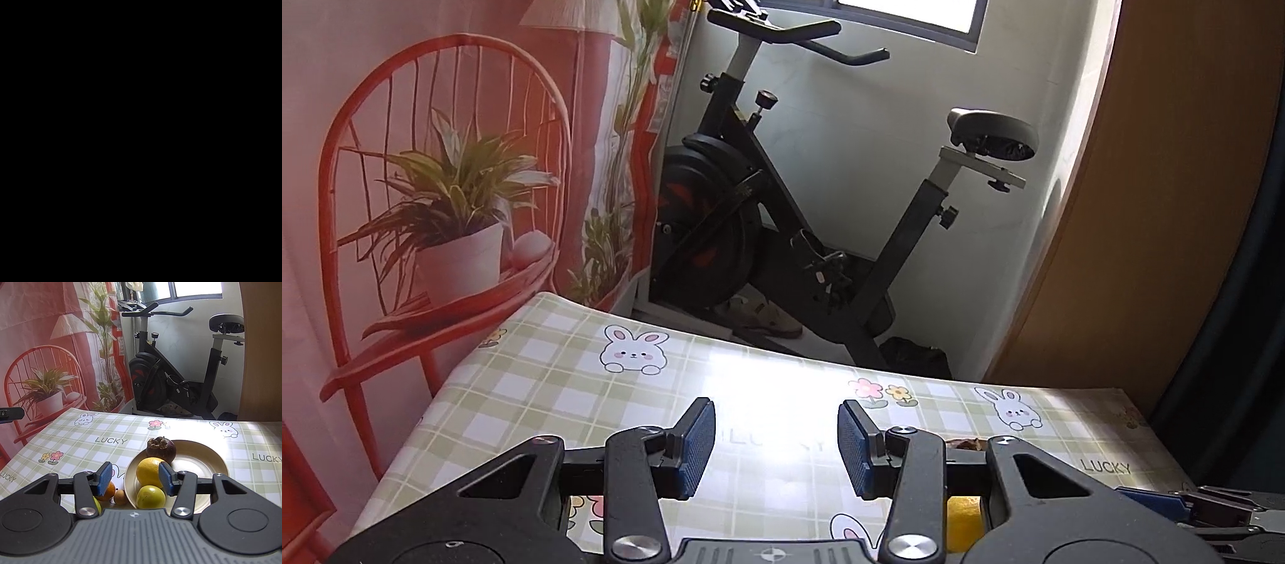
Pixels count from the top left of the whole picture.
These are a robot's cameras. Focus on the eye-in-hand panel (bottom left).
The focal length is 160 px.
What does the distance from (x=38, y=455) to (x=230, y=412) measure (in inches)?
49.92

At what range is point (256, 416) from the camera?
0.47 m

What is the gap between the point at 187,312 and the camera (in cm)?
88.9

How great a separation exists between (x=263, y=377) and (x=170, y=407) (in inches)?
36.92

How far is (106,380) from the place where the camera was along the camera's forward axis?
0.98m

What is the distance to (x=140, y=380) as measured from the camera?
127.0cm

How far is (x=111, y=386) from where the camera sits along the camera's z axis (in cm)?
105.2

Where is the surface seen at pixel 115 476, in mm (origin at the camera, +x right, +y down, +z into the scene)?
(-51, 108, 313)

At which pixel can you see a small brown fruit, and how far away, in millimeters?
[120,497], 247 millimeters

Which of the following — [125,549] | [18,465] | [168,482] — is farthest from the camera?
[18,465]

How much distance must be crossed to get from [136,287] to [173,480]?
167.0cm

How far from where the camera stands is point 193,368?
1.20 meters

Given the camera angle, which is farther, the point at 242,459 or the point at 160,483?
the point at 242,459

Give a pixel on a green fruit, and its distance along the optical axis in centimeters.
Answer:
(151, 496), 21.5 centimeters

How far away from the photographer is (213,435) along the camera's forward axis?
377 mm

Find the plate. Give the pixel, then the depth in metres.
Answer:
(205, 466), 0.293 metres

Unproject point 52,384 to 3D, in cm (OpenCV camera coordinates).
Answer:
(-39.9, -17.5, 64.6)

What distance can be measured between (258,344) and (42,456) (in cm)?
71.9

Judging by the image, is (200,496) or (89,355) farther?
(89,355)

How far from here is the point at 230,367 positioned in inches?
39.53

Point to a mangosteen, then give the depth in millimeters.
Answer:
(161, 448), 289 millimeters
